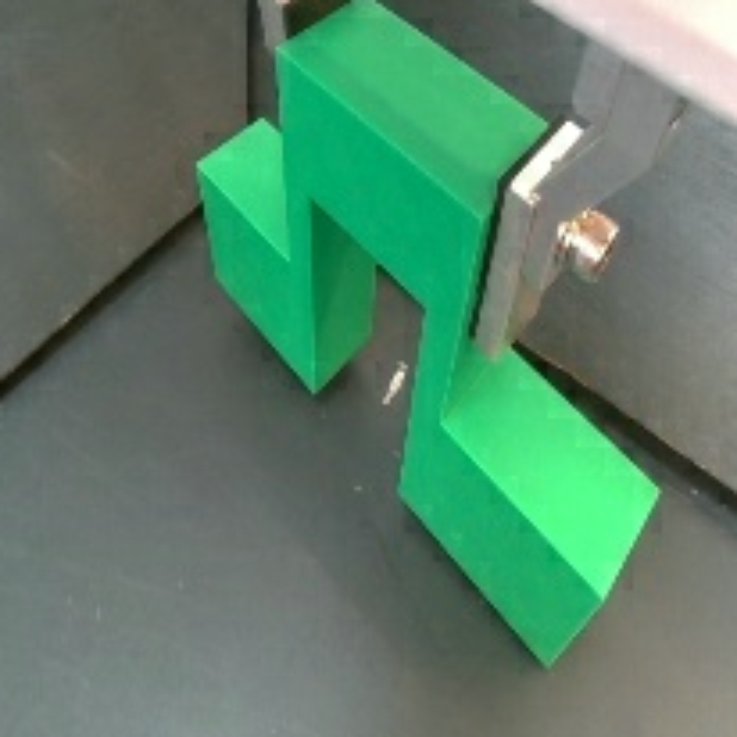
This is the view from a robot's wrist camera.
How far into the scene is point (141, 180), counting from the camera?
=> 25cm.
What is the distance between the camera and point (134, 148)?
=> 24cm.
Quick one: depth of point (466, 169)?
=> 12cm.
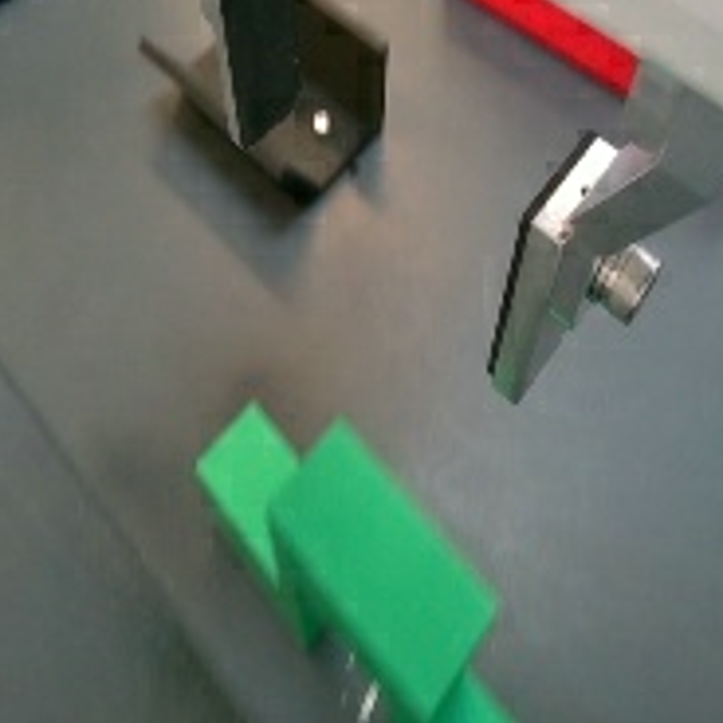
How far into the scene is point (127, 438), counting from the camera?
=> 29cm.
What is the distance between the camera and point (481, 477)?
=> 29cm.
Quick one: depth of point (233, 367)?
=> 31cm.
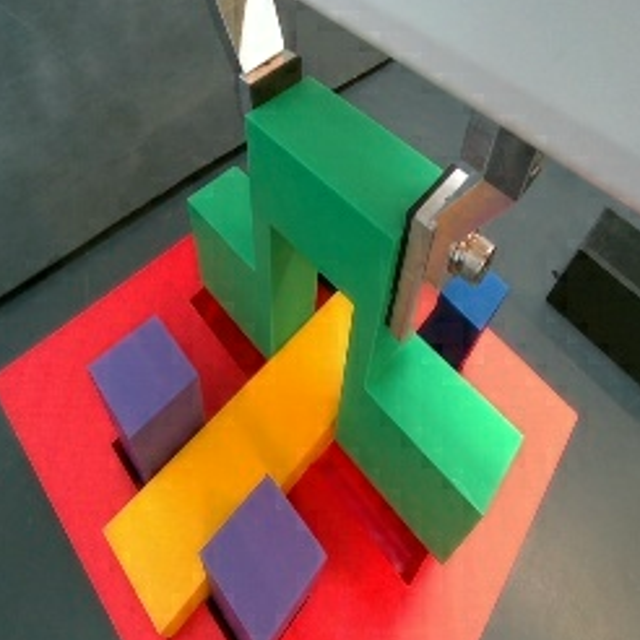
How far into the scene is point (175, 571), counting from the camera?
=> 15cm.
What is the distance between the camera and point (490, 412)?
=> 15cm.
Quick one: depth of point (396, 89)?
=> 48cm.
